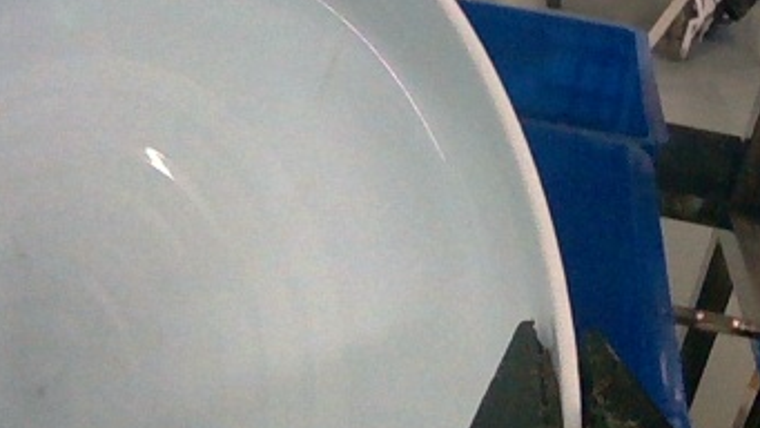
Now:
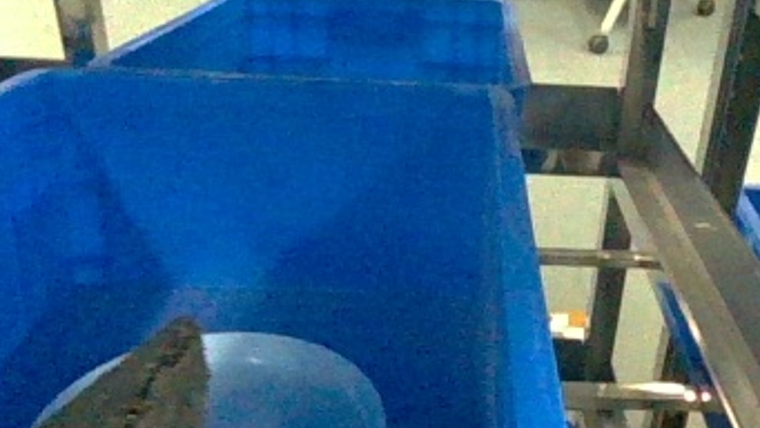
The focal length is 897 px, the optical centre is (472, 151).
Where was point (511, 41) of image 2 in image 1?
[646, 81]
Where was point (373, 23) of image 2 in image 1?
[498, 35]
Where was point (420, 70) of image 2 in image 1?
[538, 88]
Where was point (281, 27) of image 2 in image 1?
hidden
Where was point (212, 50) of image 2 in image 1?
hidden
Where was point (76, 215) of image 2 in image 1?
hidden
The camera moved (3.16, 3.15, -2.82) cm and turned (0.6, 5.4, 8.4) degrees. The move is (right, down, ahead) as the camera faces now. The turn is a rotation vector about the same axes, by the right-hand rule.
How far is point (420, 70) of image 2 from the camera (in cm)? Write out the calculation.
In image 1: (538, 88)
Lens distortion: small
Corrected for the turn = (538, 88) rotated by (-0.6, -5.4, -8.4) degrees = (444, 95)
Disparity in y = 95 − 70 = 25 px
Pixels from centre = 95 − 151 = -56 px
Depth = (focal length × move down − pixels from centre × move ahead) ÷ disparity = (897 × 3.15 − (-56) × (-2.82)) ÷ 25 = (2825.55 − 157.92) ÷ 25 = 2667.63 ÷ 25 = 106.7 cm
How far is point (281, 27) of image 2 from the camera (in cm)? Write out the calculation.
In image 1: hidden, so can't triangulate
Depth ≈ 104.7 cm
